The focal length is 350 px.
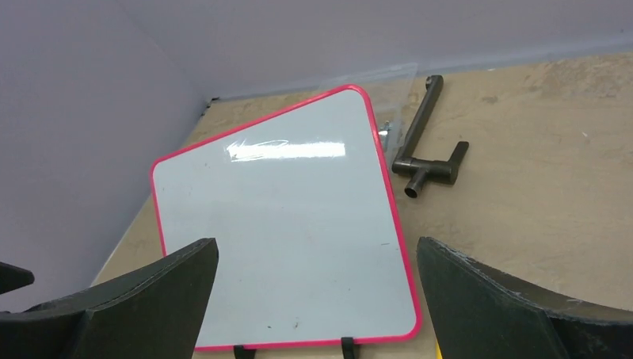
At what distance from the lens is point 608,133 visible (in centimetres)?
40.6

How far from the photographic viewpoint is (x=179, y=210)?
490 mm

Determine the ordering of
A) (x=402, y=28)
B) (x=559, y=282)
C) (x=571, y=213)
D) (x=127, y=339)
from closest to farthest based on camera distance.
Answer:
(x=127, y=339), (x=559, y=282), (x=571, y=213), (x=402, y=28)

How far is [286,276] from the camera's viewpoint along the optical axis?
41.2 cm

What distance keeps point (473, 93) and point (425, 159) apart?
0.14 meters

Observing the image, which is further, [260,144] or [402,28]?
[402,28]

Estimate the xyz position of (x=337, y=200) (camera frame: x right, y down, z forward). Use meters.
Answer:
(0.024, 0.023, 0.386)

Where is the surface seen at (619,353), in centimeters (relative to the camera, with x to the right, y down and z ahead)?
(4.4, 2.5, 4.8)

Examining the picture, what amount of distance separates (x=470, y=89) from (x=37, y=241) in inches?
34.24

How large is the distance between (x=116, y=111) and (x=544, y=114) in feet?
2.80

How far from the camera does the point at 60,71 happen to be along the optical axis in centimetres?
71.2

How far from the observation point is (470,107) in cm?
52.7

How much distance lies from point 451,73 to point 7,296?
926mm

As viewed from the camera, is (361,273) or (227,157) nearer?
(361,273)

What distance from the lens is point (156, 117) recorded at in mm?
889

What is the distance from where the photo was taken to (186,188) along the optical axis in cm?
48.4

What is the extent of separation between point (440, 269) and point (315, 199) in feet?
0.95

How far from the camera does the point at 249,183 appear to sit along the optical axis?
438 millimetres

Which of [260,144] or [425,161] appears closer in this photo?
[260,144]

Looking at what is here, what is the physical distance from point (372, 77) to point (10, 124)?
699mm

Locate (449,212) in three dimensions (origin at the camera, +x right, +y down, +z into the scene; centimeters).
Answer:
(17.2, 4.3, 44.1)

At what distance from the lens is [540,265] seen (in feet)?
1.17

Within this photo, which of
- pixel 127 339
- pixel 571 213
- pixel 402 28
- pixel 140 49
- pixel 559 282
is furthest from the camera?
pixel 140 49
